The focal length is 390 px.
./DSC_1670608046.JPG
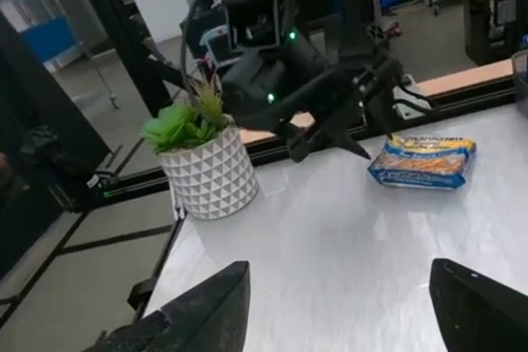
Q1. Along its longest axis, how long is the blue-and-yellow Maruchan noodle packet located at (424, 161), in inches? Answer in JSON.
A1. {"estimate_in": 5.0}

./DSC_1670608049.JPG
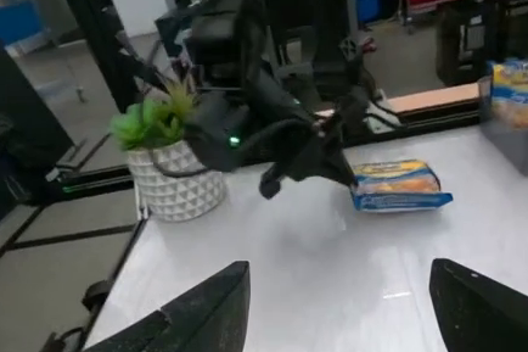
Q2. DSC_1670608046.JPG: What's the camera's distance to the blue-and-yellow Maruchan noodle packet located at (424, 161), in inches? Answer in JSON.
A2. {"estimate_in": 20.9}

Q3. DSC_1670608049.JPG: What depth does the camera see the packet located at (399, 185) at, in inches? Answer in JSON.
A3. {"estimate_in": 20.0}

